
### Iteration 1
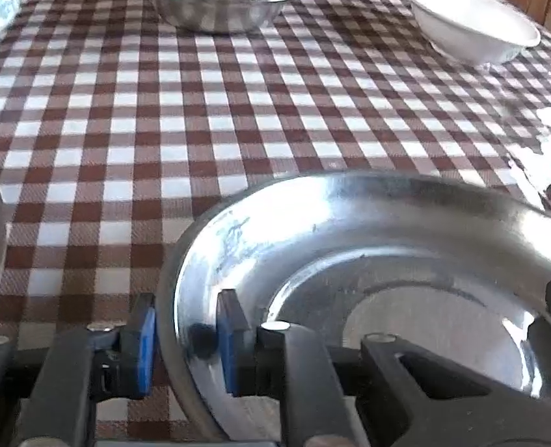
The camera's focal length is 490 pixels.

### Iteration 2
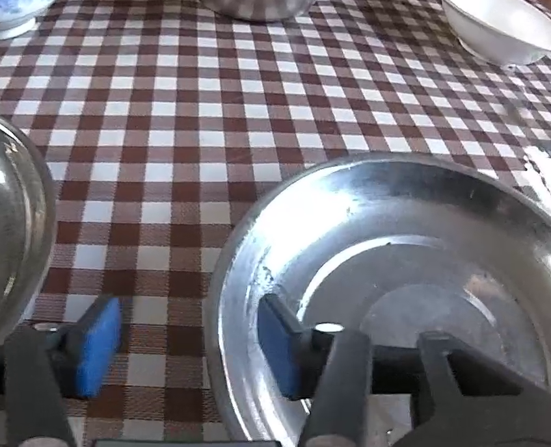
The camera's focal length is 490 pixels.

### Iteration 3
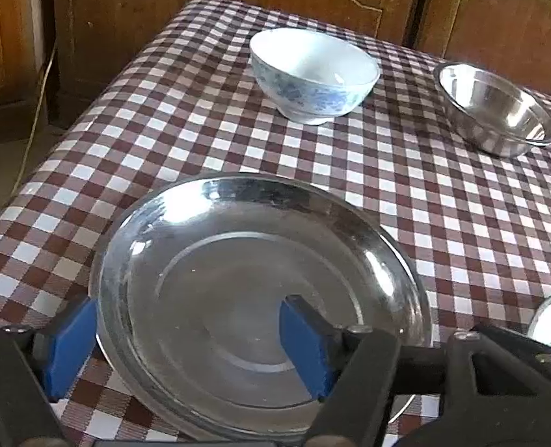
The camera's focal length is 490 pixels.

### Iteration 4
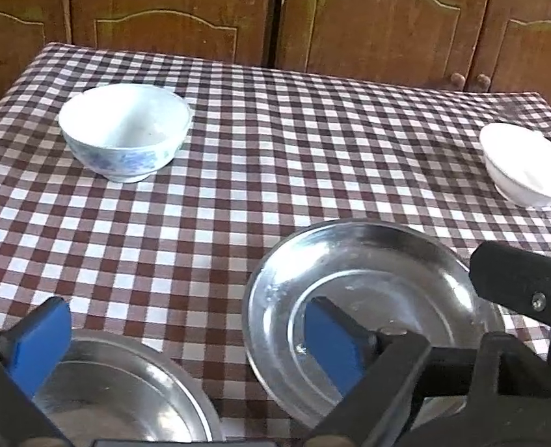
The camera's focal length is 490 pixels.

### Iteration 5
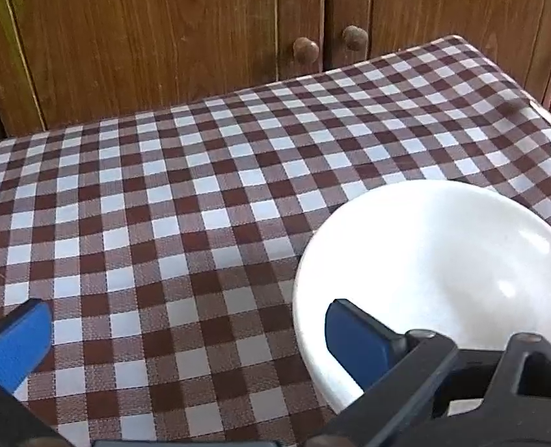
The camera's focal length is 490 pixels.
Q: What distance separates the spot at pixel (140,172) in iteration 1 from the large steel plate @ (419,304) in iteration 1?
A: approximately 6 inches
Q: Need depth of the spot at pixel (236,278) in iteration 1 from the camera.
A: approximately 7 inches
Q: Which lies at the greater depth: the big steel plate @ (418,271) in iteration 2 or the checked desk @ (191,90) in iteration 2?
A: the checked desk
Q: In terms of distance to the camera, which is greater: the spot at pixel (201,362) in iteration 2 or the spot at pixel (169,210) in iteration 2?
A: the spot at pixel (169,210) in iteration 2
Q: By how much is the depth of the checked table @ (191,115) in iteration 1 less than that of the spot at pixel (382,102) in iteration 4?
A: 15 inches
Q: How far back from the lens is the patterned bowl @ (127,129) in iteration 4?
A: approximately 19 inches
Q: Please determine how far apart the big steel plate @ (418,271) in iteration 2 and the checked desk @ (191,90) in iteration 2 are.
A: approximately 8 inches
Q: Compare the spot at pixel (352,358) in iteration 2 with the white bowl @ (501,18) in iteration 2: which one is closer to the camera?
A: the spot at pixel (352,358) in iteration 2
